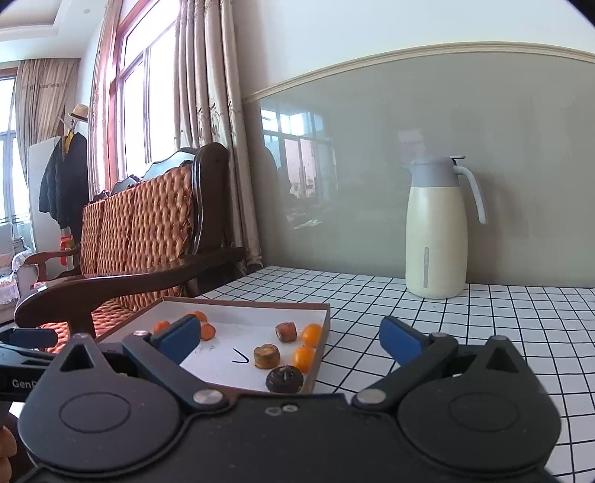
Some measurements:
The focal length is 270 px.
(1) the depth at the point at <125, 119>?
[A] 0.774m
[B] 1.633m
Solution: B
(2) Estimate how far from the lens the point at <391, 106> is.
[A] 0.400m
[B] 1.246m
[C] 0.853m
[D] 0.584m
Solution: D
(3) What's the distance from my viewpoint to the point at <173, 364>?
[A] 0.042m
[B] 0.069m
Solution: B
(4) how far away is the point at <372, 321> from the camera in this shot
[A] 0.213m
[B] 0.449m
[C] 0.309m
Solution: B
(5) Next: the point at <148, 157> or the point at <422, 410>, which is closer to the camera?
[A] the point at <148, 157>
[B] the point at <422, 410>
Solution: B
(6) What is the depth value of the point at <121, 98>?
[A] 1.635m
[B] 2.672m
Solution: A
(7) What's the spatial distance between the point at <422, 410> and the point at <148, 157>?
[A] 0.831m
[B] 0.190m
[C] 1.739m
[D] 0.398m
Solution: C
